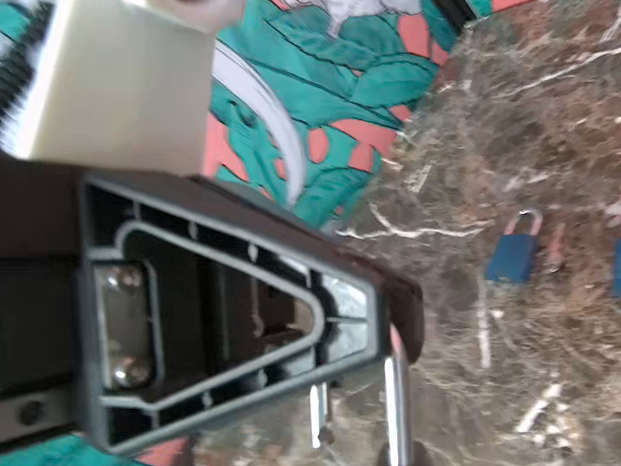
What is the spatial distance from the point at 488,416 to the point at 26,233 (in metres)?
0.272

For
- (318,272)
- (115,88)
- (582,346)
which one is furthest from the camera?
(582,346)

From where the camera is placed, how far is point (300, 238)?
0.309 feet

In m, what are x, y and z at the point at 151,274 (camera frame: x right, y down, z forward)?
(-0.037, 0.010, 0.117)

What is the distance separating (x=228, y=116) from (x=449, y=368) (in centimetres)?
44.2

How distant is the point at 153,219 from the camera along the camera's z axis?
0.364 feet

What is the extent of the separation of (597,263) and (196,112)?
0.857 ft

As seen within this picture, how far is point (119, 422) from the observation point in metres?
0.115

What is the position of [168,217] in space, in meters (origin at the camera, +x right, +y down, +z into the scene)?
(-0.031, -0.002, 0.112)

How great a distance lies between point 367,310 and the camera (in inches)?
3.17

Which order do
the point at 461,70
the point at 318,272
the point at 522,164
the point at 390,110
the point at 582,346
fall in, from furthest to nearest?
the point at 390,110, the point at 461,70, the point at 522,164, the point at 582,346, the point at 318,272

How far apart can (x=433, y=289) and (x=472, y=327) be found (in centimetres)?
6.9

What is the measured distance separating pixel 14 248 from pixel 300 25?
596 millimetres

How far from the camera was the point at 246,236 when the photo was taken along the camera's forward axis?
9.8cm

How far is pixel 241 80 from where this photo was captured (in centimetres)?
63.2

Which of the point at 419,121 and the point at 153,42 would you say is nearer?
the point at 153,42

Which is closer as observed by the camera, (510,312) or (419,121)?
(510,312)

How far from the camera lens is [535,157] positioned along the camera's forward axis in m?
0.376

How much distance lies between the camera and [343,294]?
0.085 meters

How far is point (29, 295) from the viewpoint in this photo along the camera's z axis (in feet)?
0.380

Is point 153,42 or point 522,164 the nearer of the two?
point 153,42

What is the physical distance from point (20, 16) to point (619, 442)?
25.83 inches

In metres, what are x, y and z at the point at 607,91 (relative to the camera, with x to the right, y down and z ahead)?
(0.251, -0.113, 0.344)
